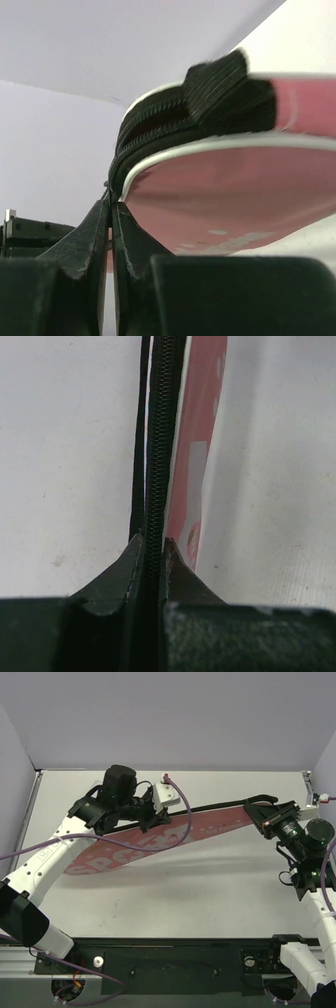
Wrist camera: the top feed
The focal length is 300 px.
* **the black strap at (220, 87) depth value (metres):** 0.095
* **real distance the black strap at (220, 87) to pixel (39, 253) (metres):** 0.295
* **pixel (98, 173) vs pixel (155, 155) nearer:** pixel (155, 155)
* **measured depth of pixel (151, 182) (metres):** 0.125
* **depth at pixel (218, 138) (metres):** 0.102
* **estimated depth of pixel (47, 322) (metres):** 0.029
* **pixel (176, 157) range from camera (metres):** 0.107
* **camera depth of pixel (39, 253) (metres):** 0.315
